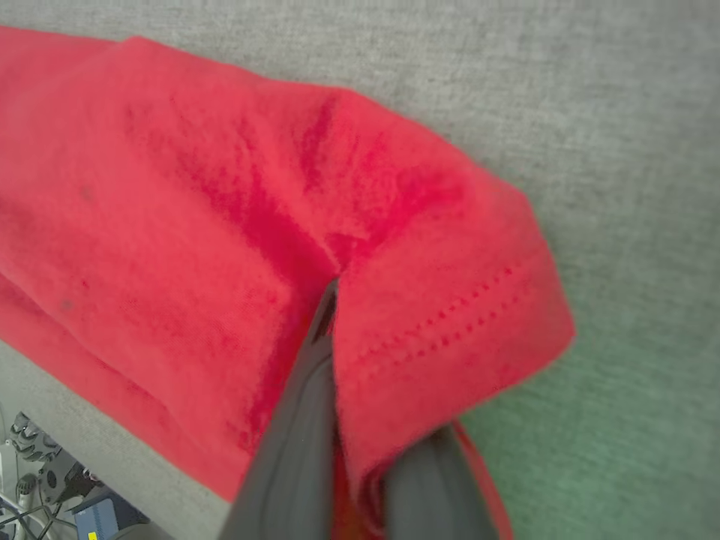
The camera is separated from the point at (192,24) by 12.0 cm.
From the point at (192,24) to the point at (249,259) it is 8.4 cm.
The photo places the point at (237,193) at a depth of 11.3 cm.
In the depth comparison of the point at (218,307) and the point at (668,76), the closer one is the point at (668,76).
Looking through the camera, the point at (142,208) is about 12.2 cm away.
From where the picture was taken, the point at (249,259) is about 11.2 cm away.
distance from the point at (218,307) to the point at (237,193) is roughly 3.6 cm
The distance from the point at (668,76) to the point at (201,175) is 12.3 cm.
